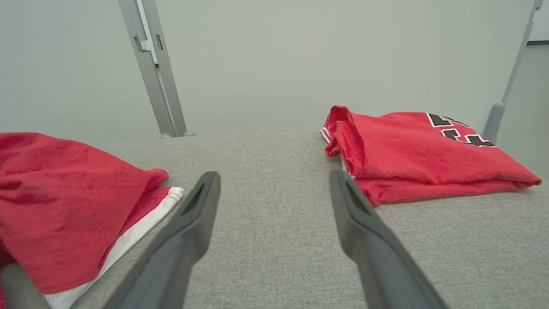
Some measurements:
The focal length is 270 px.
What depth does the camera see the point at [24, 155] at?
Maybe 8.4in.

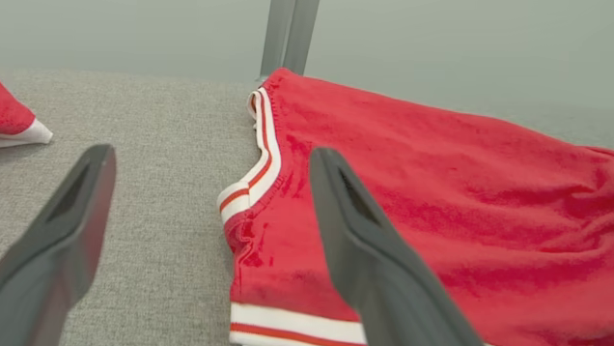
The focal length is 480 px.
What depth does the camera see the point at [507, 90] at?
Maybe 36.5in.

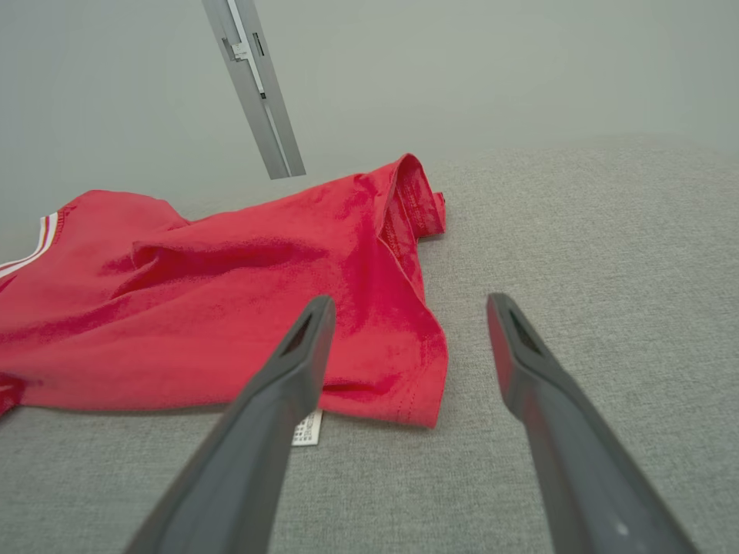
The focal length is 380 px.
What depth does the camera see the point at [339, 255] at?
Maybe 9.4in.

